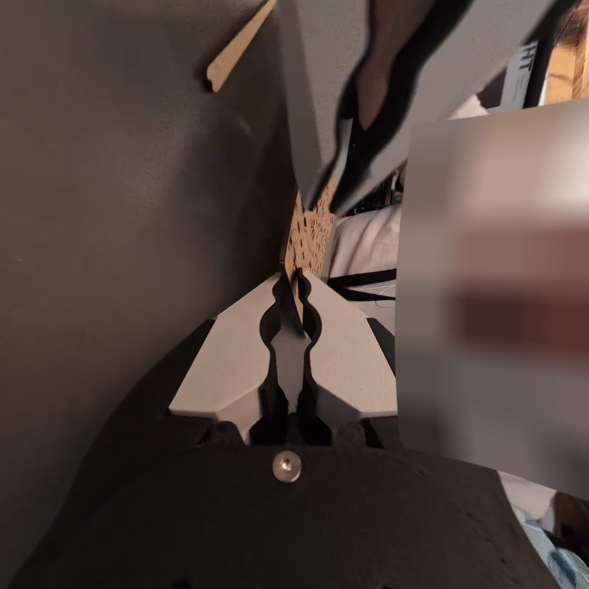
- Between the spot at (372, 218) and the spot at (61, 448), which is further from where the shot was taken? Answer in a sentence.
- That would be the spot at (372, 218).
